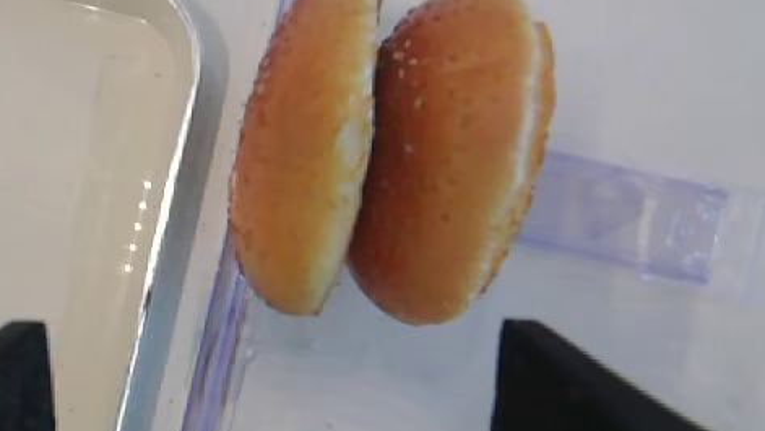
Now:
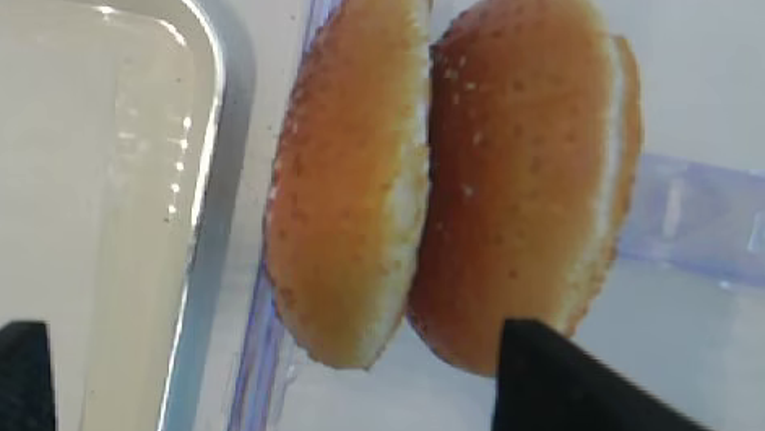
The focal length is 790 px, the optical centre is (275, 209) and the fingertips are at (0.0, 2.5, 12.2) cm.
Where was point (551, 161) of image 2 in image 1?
[478, 119]
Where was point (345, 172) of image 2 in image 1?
[301, 119]
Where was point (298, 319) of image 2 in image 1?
[255, 257]
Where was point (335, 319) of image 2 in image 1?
[288, 253]
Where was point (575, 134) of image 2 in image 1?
[499, 96]
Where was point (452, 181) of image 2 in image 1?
[395, 141]
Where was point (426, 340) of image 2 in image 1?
[371, 295]
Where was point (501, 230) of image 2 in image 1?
[435, 179]
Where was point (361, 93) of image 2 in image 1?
[317, 54]
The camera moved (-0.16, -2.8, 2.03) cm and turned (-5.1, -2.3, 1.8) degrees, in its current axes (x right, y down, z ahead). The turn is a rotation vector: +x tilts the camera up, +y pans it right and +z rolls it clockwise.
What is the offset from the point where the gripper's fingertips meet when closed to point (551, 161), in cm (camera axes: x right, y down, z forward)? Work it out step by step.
Match in image 1: (478, 119)
Lens distortion: small
Without the rotation = (478, 119) rotated by (5.1, 2.3, -1.8) degrees = (511, 38)
Shift in y = 38 - 161 = -123 px
Pixels from centre = 38 - 209 = -171 px
Depth = (focal length · move down - pixels from centre · move ahead) / shift = (790 · (-2.8) - (-171) · 2.03) / (-123) = (-2212 - (-347.13)) / (-123) = -1864.87 / (-123) = 15.2 cm
Right of the camera = (x - centre x) · depth / focal length = (551 - 275) · 15.2 / 790 = 5.3 cm
Down from the camera = (y - centre y) · depth / focal length = (161 - 209) · 15.2 / 790 = -0.9 cm
From the fingertips = (right, down, depth) - fingertips = (5.3, -0.9, 15.2) - (0.0, 2.5, 12.2) = (5.3, -3.4, 3.0) cm
Is that point where the fingertips would close? no
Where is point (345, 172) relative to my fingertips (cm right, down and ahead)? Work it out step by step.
Match in image 1: (301, 119)
Lens distortion: small
Without the rotation = (301, 119) rotated by (5.1, 2.3, -1.8) degrees = (329, 45)
Shift in y = 45 - 172 = -127 px
Pixels from centre = 45 - 209 = -164 px
Depth = (focal length · move down - pixels from centre · move ahead) / shift = (790 · (-2.8) - (-164) · 2.03) / (-127) = (-2212 - (-332.92)) / (-127) = -1879.08 / (-127) = 14.8 cm
Right of the camera = (x - centre x) · depth / focal length = (345 - 275) · 14.8 / 790 = 1.3 cm
Down from the camera = (y - centre y) · depth / focal length = (172 - 209) · 14.8 / 790 = -0.7 cm
From the fingertips = (right, down, depth) - fingertips = (1.3, -0.7, 14.8) - (0.0, 2.5, 12.2) = (1.3, -3.2, 2.6) cm
Is that point where the fingertips would close? no
